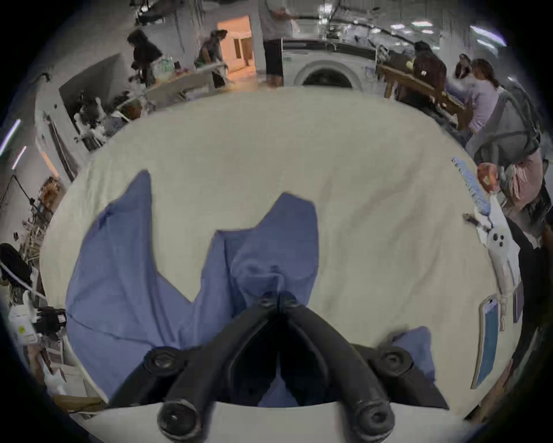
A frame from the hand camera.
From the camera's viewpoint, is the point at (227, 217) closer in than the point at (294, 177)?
yes
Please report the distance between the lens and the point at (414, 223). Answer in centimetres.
16.7
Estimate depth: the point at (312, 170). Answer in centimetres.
22.7
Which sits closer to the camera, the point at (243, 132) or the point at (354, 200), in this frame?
point at (354, 200)
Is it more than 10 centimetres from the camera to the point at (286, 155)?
yes
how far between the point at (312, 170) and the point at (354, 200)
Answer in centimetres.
7.5
